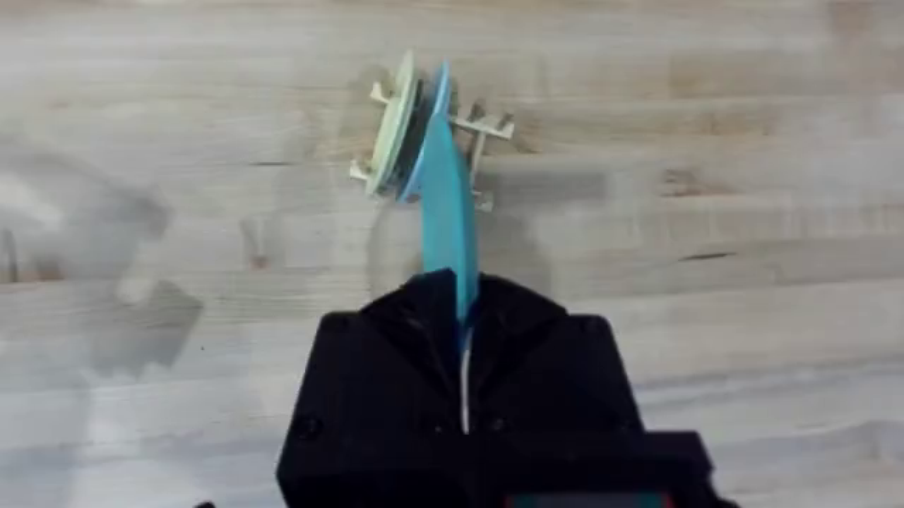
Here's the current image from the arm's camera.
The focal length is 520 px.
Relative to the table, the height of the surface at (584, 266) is 0.000 meters.
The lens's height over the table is 0.461 meters.
